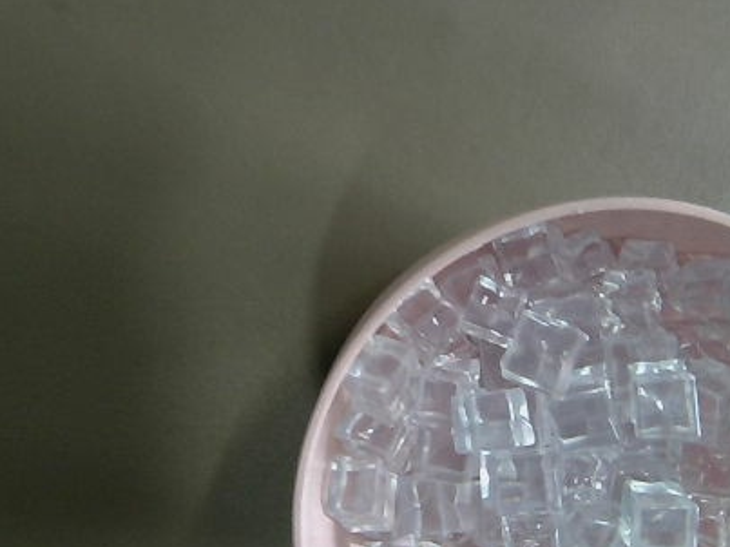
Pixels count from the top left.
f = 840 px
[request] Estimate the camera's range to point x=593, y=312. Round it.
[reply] Looks like 12 in.
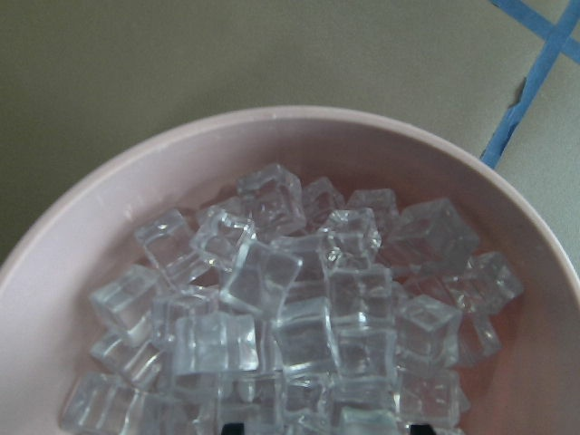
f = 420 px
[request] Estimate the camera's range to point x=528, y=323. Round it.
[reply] Looks like 6 in.
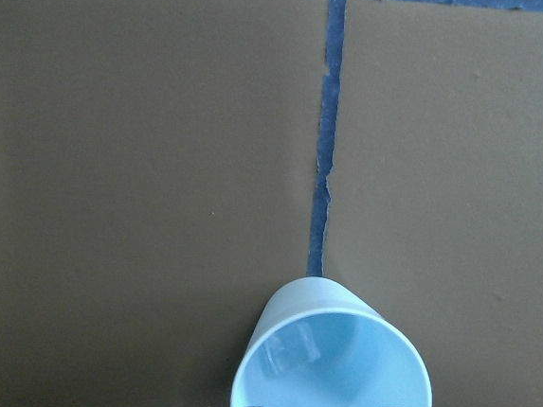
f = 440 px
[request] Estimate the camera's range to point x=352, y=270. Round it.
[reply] Looks like 10 in.
